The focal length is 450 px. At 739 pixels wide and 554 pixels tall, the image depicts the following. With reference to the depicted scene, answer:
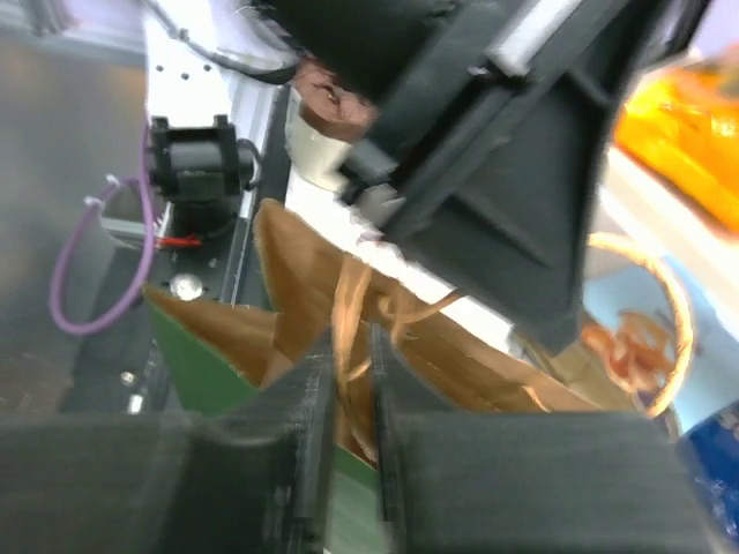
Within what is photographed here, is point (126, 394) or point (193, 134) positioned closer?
point (193, 134)

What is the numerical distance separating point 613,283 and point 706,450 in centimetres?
19.8

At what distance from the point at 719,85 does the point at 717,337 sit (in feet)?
1.009

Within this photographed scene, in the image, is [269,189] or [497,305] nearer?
[497,305]

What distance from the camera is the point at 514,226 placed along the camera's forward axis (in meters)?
0.129

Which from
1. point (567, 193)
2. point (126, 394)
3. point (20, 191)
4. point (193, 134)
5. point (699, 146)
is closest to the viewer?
point (567, 193)

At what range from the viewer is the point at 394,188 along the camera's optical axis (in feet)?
0.371

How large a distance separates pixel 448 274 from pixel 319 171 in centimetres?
42.6

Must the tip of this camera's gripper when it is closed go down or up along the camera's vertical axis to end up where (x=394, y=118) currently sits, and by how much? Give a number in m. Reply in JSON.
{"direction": "up", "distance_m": 0.055}

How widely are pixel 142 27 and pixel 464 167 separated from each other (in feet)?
2.221

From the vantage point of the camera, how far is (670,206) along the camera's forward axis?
0.328m

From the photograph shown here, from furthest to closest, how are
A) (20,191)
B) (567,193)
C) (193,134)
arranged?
(20,191)
(193,134)
(567,193)

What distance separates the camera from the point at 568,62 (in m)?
0.098

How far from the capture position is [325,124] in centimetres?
47.2

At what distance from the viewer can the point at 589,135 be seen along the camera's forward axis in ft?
0.385

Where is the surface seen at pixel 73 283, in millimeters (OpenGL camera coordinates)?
(-289, -4, -433)

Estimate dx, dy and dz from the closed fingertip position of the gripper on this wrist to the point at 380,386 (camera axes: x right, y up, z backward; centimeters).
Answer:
(0.8, -0.3, 5.3)

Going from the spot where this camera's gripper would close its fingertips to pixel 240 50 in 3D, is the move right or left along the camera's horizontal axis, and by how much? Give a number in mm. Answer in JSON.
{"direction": "left", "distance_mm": 99}

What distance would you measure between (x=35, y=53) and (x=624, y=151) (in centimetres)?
67.8

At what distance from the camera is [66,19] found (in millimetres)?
597

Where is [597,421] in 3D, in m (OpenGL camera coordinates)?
(0.017, -0.011, -0.034)

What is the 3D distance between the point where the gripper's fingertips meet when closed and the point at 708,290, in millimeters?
300

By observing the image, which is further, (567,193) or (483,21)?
(567,193)

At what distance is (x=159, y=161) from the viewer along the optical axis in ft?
1.213

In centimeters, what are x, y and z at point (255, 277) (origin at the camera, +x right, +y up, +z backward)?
(-12.6, 0.2, -48.8)

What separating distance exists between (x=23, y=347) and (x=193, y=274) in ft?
0.513

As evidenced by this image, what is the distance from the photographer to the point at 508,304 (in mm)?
146
